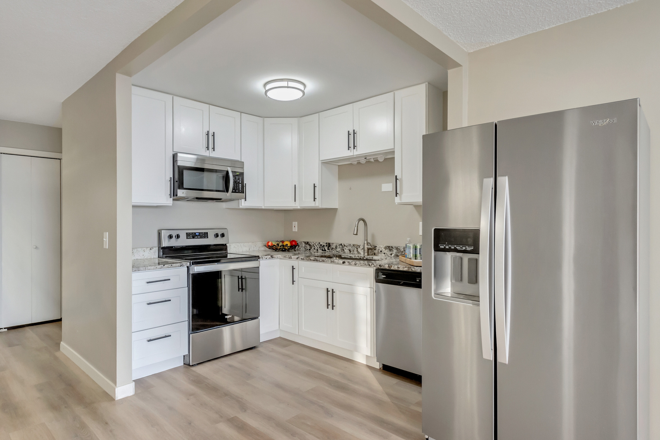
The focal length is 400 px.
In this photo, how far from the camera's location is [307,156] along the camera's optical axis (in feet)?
14.2

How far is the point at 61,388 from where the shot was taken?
2840 millimetres

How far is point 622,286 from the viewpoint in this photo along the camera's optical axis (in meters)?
1.68

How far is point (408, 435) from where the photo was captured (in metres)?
2.34

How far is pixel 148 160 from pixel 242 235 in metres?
1.50

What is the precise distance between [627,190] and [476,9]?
1.19 metres

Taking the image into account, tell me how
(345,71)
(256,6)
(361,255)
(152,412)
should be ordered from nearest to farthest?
(256,6) → (152,412) → (345,71) → (361,255)

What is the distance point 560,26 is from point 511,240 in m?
1.34

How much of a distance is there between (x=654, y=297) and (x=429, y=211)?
1.20 meters

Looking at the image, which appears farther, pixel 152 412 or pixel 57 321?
pixel 57 321

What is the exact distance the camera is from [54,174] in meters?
4.60

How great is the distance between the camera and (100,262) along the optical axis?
9.64 ft

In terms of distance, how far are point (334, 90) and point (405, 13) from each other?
1434 mm

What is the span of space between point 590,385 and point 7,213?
17.8 feet

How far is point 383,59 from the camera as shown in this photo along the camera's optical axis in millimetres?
2856

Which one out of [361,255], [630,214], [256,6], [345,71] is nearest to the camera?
[630,214]

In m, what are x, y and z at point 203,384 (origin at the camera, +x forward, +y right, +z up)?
(2.97, -0.97, -1.26)

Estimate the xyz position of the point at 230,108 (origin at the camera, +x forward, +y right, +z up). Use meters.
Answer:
(3.99, -1.02, 1.14)

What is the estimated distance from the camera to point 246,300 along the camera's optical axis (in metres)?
3.76

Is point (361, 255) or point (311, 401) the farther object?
point (361, 255)

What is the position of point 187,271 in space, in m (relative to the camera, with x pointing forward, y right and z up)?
(3.36, -1.24, -0.44)

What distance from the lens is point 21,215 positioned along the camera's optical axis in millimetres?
4374

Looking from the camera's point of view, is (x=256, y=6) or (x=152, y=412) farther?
(x=152, y=412)
